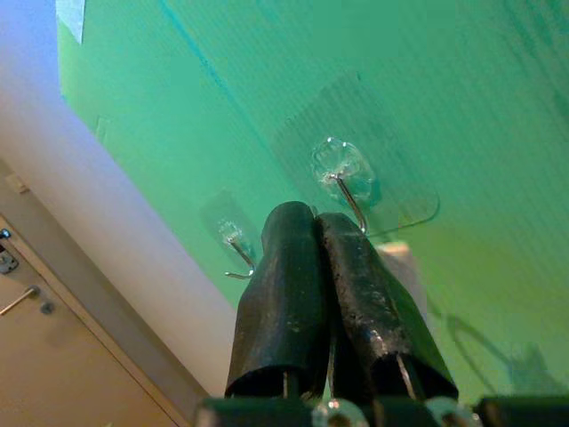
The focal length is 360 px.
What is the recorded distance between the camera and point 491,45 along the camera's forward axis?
0.342ft

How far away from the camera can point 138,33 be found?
210mm

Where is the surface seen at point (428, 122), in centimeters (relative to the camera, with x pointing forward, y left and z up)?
(12.9, -5.1, 3.1)

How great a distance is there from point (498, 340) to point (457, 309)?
2.3 cm

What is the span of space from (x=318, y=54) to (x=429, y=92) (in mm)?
45

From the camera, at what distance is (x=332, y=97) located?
14.7 cm

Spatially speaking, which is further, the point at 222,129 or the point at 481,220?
the point at 222,129

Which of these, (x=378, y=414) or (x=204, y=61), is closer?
(x=378, y=414)

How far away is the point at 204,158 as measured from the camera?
0.801 ft

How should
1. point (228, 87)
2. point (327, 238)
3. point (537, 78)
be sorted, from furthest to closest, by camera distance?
1. point (228, 87)
2. point (537, 78)
3. point (327, 238)

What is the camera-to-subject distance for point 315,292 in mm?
63

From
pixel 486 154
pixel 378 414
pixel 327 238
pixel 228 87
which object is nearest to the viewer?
pixel 378 414

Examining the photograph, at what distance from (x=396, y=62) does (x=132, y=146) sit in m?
0.254

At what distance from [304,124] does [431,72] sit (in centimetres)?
6.1

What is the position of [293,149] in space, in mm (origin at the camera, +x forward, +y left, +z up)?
(178, -4, 30)

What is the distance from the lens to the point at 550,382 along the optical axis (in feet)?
0.555

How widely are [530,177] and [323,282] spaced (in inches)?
3.70

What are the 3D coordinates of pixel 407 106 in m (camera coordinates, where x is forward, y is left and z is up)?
(0.130, -0.044, 0.037)

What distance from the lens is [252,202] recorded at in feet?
0.774

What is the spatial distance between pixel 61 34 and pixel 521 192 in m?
0.319

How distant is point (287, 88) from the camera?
16.0 centimetres

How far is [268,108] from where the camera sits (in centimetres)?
17.4

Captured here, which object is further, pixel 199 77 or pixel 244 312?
pixel 199 77
